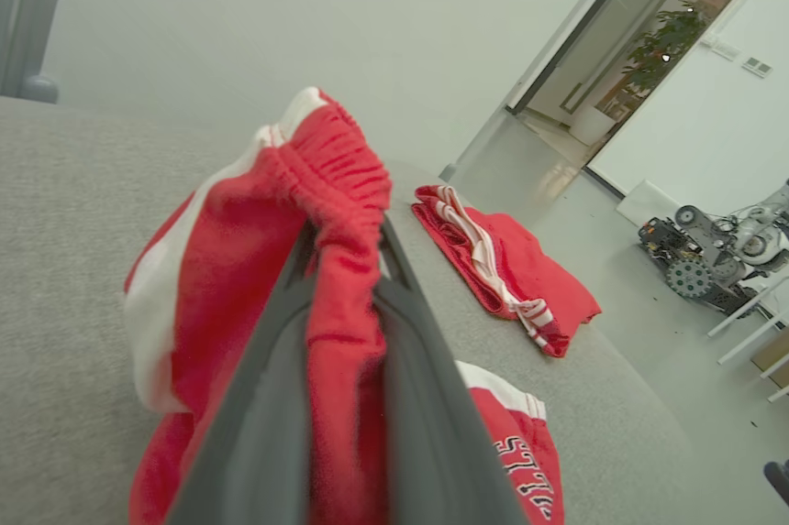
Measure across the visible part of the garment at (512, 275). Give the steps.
Real span ≈ 19.7 cm
Edge pixels: (424, 187), (573, 336)
Span in pixels = √((573 - 424)² + (336 - 187)²) = 211 px
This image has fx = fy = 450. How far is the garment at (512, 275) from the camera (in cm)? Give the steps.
Depth = focal length × real span / span in pixels = 450 × 19.7 / 211 = 42.0 cm
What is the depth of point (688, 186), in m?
3.20
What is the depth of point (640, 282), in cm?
218.1
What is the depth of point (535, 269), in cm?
45.4
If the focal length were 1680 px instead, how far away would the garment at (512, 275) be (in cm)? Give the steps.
Depth = focal length × real span / span in pixels = 1680 × 19.7 / 211 = 156.9 cm
